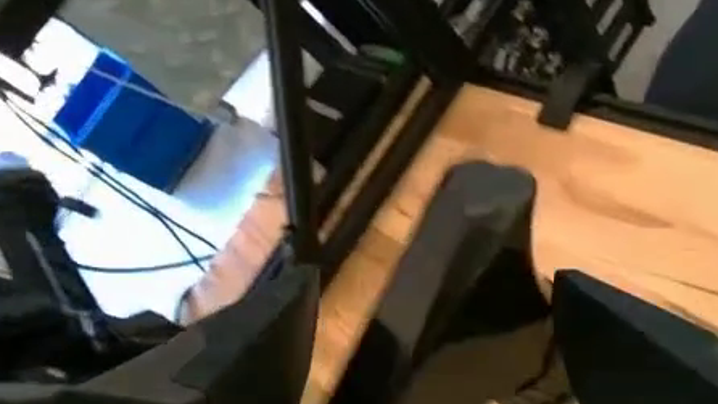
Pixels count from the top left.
Camera distance of the spot at pixel x=346, y=206, in inches? A rough figure will do. Format: JSON
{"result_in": 18}
How far from the camera would you say the spot at pixel x=617, y=330 is, in inches? A rough figure will do. Format: JSON
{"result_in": 3}
Do you think the spot at pixel x=519, y=31 or the spot at pixel x=184, y=342 is closer to the camera? Format: JSON
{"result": "spot at pixel x=184, y=342"}
What's the depth of the spot at pixel x=185, y=168 in this frame, in inches? A rough figure will do. Format: JSON
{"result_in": 87}
Is the distance from the camera to the spot at pixel x=636, y=371 greater than the distance to the spot at pixel x=235, y=36? Format: JSON
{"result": false}
